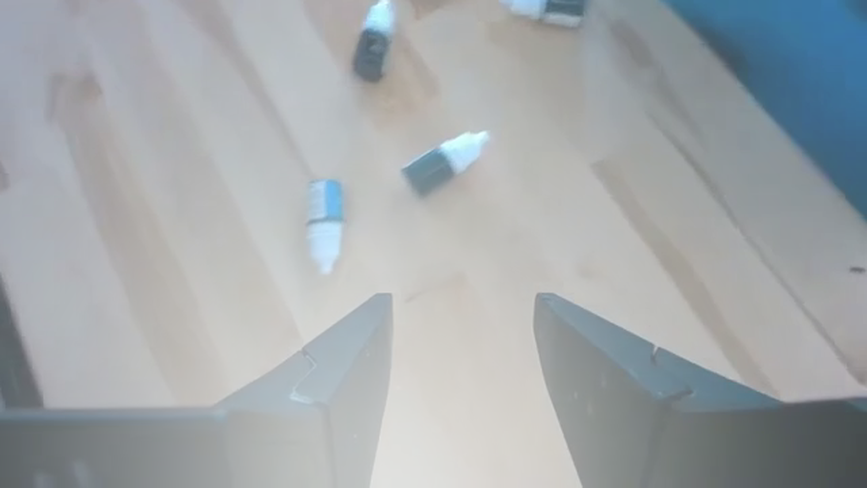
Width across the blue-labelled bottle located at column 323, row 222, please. That'd be about 18 mm.
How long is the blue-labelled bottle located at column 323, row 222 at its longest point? I'd put the blue-labelled bottle located at column 323, row 222 at 49 mm.
